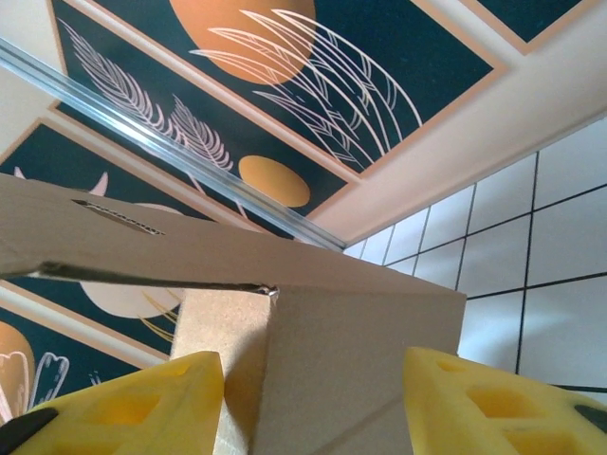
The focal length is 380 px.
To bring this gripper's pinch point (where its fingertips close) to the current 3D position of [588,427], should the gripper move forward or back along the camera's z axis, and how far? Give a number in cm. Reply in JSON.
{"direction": "back", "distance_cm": 3.6}

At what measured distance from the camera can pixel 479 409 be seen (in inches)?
2.72

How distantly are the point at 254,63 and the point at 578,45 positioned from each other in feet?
1.374

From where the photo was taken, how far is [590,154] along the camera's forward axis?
40.2 cm

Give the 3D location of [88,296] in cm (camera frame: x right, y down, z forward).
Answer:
(-42.4, 12.8, 73.5)

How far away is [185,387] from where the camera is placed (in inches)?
2.82

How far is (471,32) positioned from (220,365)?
0.473 metres

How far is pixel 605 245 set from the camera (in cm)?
33.6

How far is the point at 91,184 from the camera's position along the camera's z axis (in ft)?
2.626

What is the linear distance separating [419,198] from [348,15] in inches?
13.59

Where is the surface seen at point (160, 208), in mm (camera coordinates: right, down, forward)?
(-323, -53, 848)

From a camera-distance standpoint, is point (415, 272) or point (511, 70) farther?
point (415, 272)

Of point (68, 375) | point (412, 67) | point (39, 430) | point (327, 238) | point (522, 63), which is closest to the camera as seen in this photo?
point (39, 430)

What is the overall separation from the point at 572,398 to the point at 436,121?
0.539 m

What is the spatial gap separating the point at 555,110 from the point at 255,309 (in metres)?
0.516

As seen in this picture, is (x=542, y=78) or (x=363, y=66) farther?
(x=363, y=66)

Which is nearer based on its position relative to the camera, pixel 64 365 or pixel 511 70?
pixel 511 70

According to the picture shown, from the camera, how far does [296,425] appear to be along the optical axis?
101mm

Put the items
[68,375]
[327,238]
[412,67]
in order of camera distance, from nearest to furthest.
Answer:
1. [412,67]
2. [68,375]
3. [327,238]

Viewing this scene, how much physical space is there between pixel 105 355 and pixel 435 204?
677 mm

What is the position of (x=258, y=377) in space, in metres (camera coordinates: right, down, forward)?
(-0.011, 0.036, 0.091)

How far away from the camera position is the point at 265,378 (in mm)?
90

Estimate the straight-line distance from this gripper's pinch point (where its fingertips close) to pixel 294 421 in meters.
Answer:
0.019

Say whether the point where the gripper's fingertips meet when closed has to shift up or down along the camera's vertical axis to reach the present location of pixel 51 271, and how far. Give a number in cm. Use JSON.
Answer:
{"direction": "up", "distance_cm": 2.9}

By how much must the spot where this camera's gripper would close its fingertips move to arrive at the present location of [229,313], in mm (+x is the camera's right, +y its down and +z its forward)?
(-22, -12, 9)

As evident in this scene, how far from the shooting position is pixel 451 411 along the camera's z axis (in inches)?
2.50

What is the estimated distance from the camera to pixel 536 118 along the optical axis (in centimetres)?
47.7
